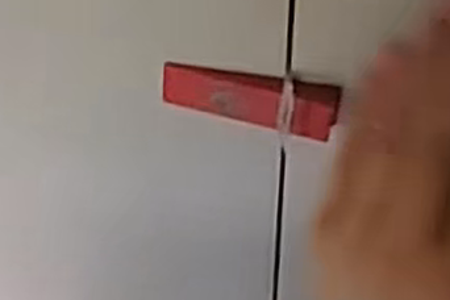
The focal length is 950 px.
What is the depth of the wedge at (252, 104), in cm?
39.8
